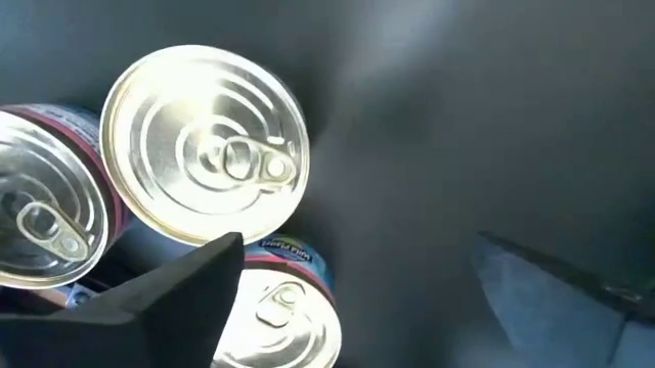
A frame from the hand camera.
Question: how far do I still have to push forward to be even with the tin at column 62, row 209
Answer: The tin at column 62, row 209 is 3.5 cm ahead.

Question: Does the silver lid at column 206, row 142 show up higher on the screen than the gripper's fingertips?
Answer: Yes.

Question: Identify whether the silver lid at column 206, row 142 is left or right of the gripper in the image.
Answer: Left, I think.

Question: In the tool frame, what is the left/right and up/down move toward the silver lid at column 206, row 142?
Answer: It's 6.3 cm left and 2.5 cm up.

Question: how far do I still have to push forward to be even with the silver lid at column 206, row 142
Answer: 4.2 cm in the pointing direction.

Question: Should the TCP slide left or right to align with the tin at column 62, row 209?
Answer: Should be left.

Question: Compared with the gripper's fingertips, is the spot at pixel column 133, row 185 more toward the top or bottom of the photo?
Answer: The spot at pixel column 133, row 185 is closer to the top edge than the gripper's fingertips.

